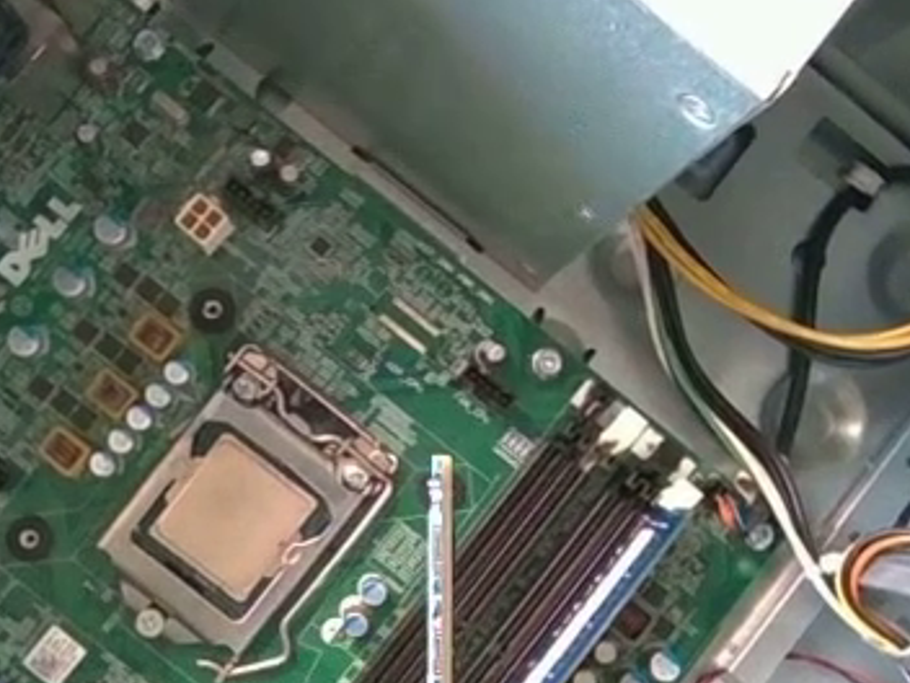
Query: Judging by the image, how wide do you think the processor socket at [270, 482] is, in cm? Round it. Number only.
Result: 7
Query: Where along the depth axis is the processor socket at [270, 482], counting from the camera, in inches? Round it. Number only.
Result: 10
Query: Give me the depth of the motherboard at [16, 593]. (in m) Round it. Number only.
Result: 0.26
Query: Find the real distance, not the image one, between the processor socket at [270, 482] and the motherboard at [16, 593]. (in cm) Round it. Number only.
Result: 7
